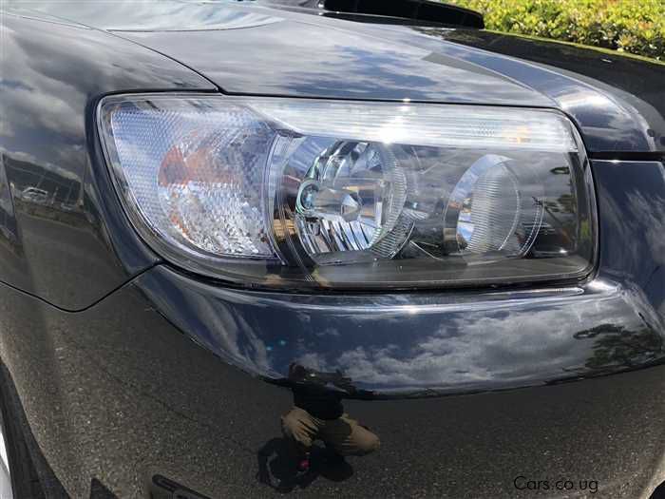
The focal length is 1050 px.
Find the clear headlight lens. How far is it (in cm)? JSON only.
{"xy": [353, 189], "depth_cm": 104.8}
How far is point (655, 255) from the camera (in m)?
1.089
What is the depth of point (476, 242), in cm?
108.7
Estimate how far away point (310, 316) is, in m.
0.985
